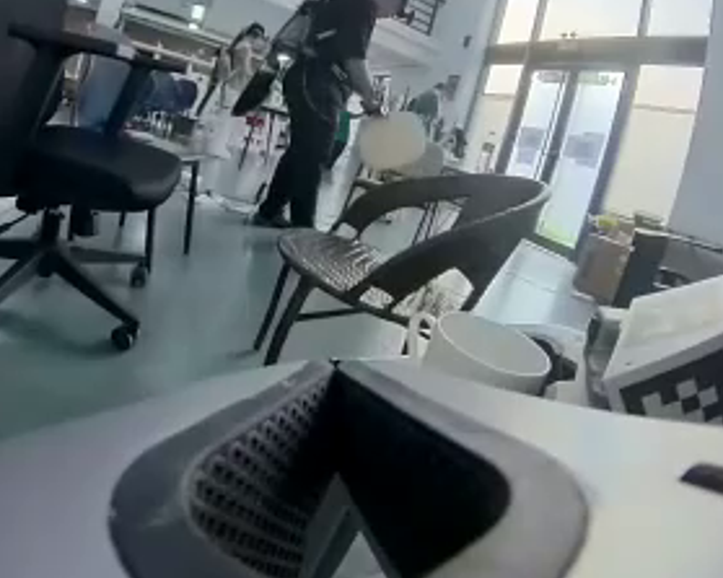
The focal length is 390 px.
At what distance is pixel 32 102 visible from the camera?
49.5 cm

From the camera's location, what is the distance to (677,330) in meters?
0.174

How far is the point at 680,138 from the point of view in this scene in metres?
3.179

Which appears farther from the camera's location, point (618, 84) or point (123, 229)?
point (618, 84)

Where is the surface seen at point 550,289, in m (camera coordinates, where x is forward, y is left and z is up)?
(2.956, -1.445, -0.048)

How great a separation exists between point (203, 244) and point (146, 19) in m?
4.632

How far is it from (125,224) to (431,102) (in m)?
4.038

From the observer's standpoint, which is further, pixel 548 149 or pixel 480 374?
pixel 548 149

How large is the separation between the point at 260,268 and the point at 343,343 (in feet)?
1.779

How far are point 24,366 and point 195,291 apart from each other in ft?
2.065

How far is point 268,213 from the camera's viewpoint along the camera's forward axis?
2.265 metres

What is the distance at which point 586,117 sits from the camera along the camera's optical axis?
4.089 m

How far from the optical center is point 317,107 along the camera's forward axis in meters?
1.741

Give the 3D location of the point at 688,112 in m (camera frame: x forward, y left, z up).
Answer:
(3.068, -3.315, 1.504)

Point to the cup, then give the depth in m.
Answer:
[485,346], 0.296 m

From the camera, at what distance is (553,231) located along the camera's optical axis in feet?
14.954

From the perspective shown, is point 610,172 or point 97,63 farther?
point 610,172

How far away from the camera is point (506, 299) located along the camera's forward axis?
2.392 m
